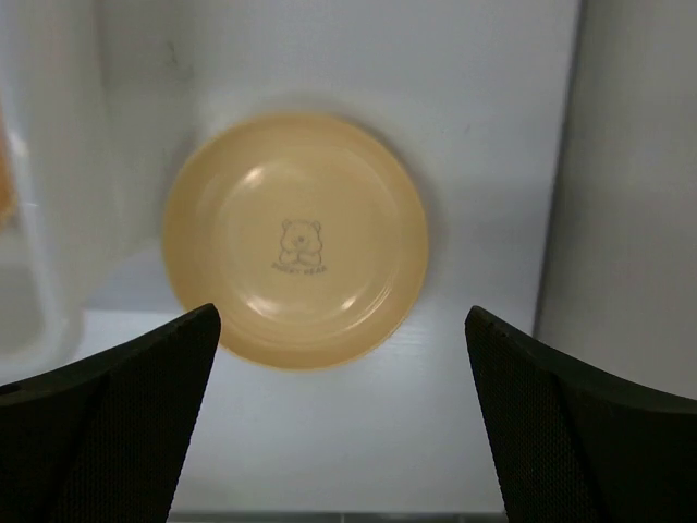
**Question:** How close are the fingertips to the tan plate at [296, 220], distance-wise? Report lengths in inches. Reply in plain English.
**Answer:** The fingertips are 8.3 inches from the tan plate at [296, 220].

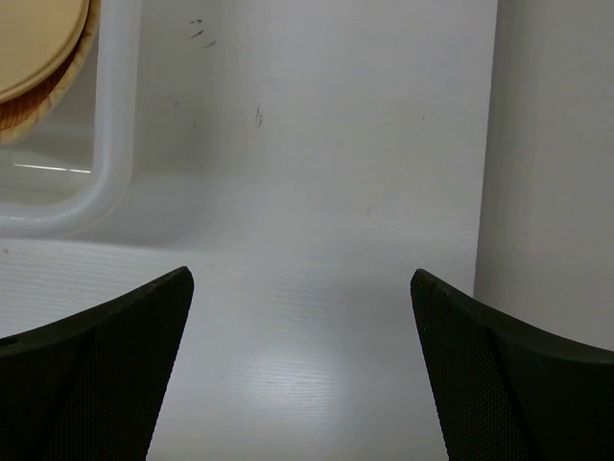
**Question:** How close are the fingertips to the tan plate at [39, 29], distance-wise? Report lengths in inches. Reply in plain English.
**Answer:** The fingertips are 10.5 inches from the tan plate at [39, 29].

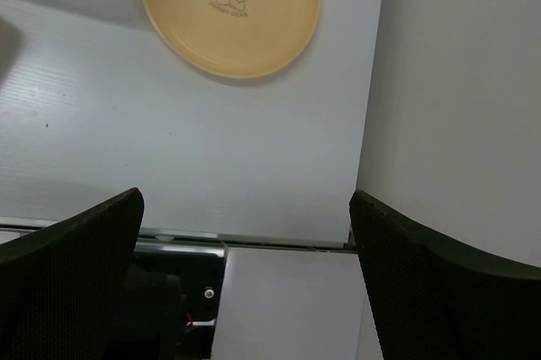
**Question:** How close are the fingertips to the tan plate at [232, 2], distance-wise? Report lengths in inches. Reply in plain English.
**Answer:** The fingertips are 12.1 inches from the tan plate at [232, 2].

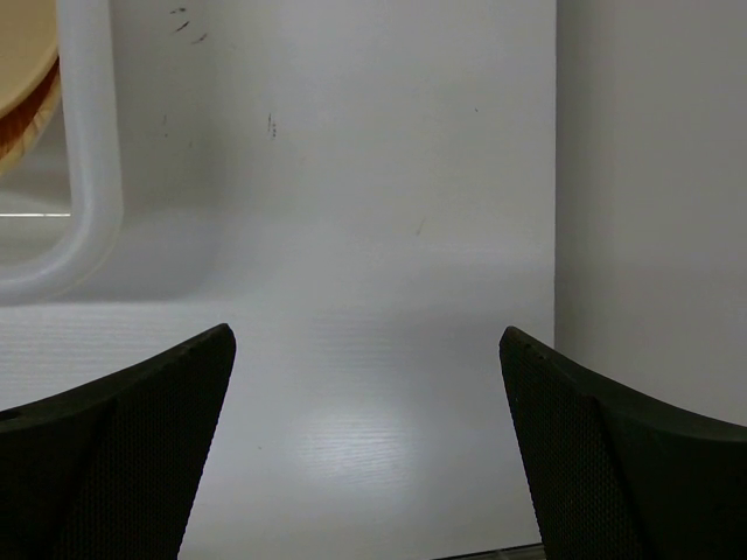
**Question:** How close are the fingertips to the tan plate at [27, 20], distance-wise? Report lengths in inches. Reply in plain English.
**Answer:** The fingertips are 10.4 inches from the tan plate at [27, 20].

